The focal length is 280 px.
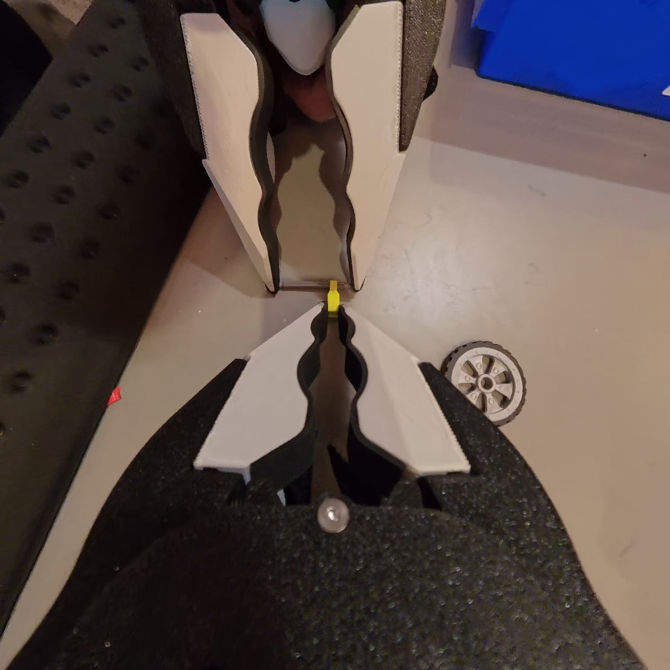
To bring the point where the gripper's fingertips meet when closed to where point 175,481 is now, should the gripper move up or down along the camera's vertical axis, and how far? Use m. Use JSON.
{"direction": "down", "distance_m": 0.046}

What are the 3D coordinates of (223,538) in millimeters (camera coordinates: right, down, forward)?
(-19, 35, 48)

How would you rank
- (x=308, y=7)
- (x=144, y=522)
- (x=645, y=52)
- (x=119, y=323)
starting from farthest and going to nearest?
(x=645, y=52)
(x=119, y=323)
(x=308, y=7)
(x=144, y=522)

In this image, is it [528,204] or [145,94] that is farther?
[528,204]

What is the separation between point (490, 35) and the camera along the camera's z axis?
0.574 feet

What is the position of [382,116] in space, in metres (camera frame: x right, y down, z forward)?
(0.018, -0.081, 0.103)

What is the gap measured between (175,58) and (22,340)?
0.130 meters

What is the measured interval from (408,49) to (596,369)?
0.182m

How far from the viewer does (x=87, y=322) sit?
128 millimetres

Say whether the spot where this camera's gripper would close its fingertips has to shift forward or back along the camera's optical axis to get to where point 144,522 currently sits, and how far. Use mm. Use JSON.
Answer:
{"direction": "back", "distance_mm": 99}

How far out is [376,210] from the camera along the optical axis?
12.2 cm

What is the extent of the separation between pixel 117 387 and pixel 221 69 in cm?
14.5

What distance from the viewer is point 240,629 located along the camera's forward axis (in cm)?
3.9

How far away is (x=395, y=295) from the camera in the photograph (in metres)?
0.161

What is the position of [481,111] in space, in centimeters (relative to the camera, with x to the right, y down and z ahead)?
(9.9, -15.1, 19.0)

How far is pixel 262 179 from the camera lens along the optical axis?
0.384 feet

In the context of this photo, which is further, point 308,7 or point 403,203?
point 403,203

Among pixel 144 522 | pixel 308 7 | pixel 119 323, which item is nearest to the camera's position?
pixel 144 522

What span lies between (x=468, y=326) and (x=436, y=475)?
0.117 metres

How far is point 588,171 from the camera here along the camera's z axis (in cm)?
18.6

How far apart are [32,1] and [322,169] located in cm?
47.1

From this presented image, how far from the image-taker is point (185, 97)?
10.3 centimetres

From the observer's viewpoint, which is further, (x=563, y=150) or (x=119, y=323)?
(x=563, y=150)

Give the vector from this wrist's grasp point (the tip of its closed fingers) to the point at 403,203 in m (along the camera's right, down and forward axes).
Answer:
(0.041, -0.066, 0.020)

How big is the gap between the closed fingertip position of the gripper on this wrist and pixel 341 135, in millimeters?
115

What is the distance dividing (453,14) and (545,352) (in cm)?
25.0

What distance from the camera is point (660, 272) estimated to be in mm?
175
